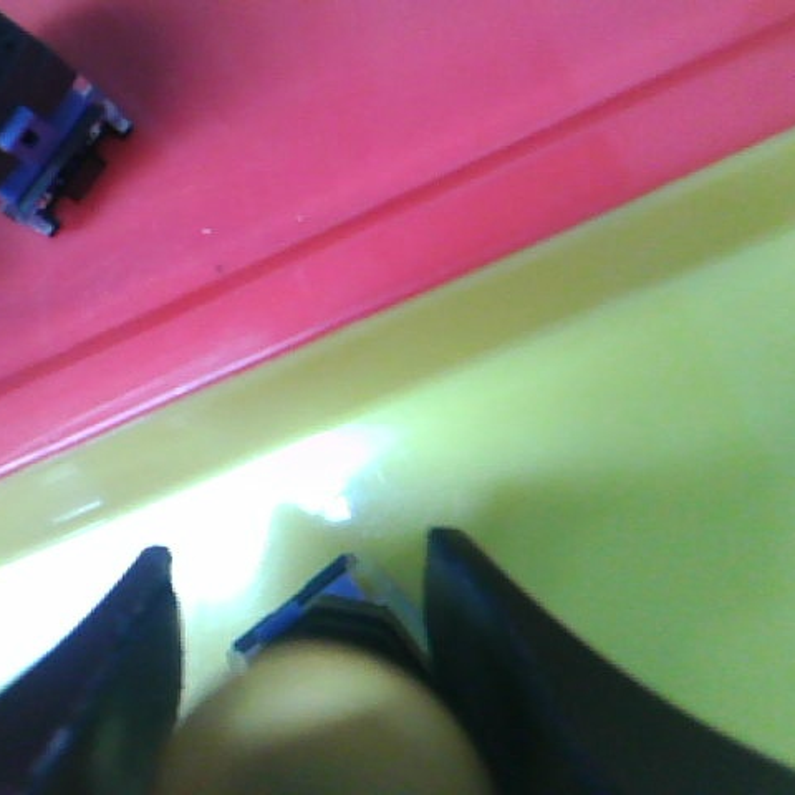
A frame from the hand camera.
Prompt: How far do I shift left or right to line up with the yellow tray near [602, 404]?
[a] right: 5 cm [b] left: 5 cm
Response: [a]

Prompt: Does the hand's line of travel pass the red tray near [328, 158] at a distance of 3 cm or less?
[a] Yes [b] No
Response: [b]

Prompt: How far does the red tray near [328, 158] lie from the point of view of this shot?
[a] 10 cm [b] 6 cm [c] 17 cm
Response: [c]

Prompt: With 3 cm more along my pointing direction, would I still be short of the yellow tray near [602, 404]?
[a] No [b] Yes
Response: [b]

